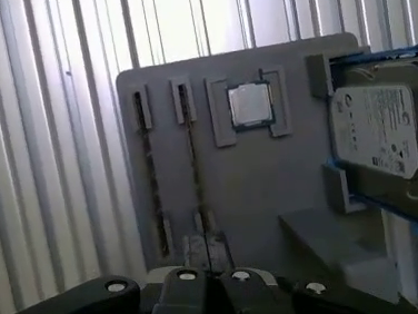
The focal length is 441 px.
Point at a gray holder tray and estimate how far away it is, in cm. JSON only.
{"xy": [283, 198], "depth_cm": 37.6}
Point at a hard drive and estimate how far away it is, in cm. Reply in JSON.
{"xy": [399, 136], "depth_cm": 27.0}
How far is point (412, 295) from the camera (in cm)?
39.5
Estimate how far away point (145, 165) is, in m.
0.368
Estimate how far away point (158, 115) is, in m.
0.365
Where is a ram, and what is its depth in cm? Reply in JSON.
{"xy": [194, 169], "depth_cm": 36.9}
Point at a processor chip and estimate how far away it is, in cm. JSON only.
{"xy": [249, 104], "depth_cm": 35.7}
